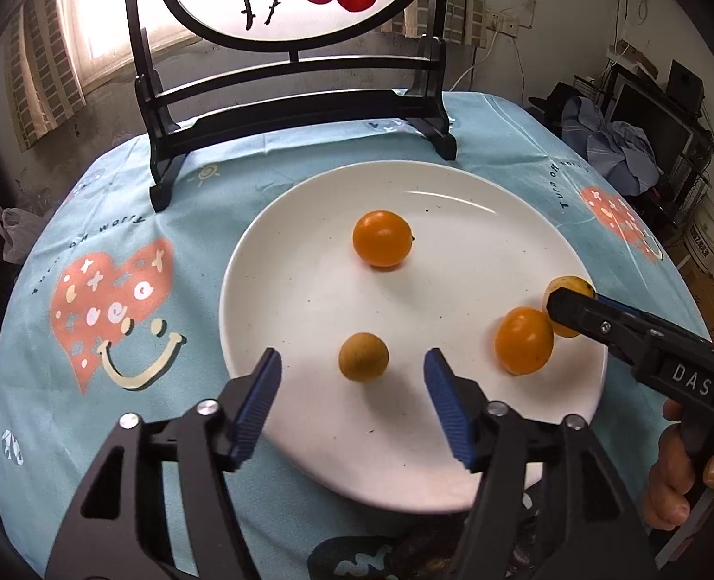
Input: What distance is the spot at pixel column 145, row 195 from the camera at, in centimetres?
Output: 25.6cm.
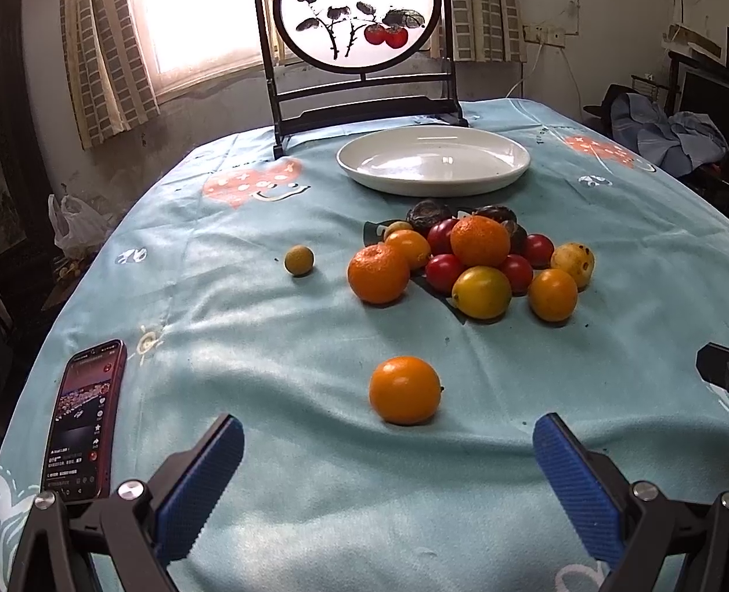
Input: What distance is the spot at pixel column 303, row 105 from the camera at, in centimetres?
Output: 114.0cm.
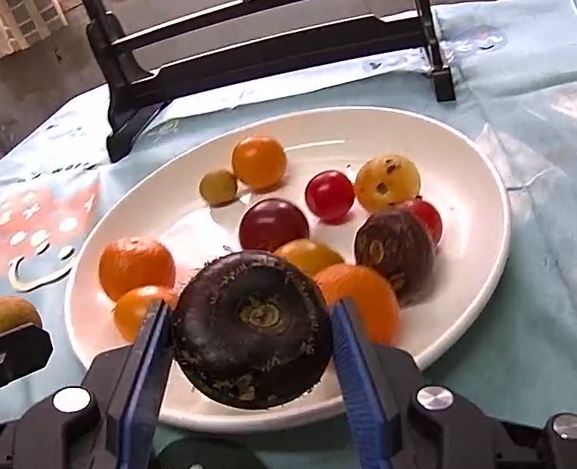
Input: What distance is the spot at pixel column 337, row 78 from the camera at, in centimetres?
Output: 46.7cm.
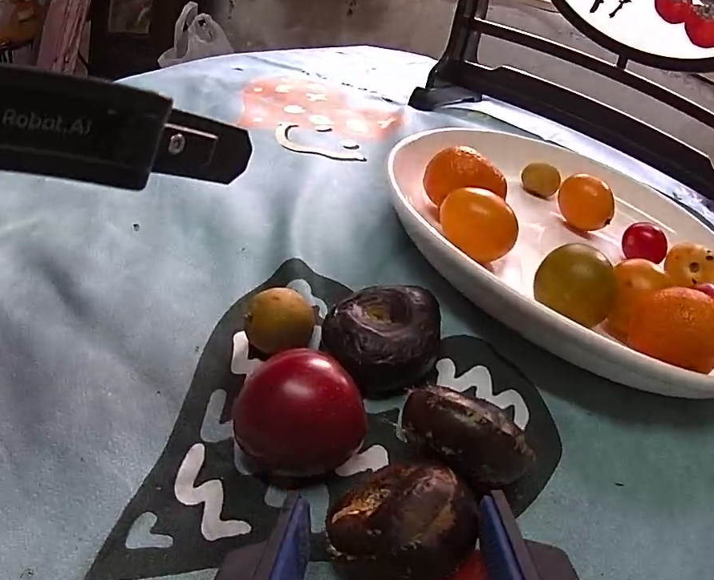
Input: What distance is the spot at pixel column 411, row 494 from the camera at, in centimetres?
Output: 11.0cm.
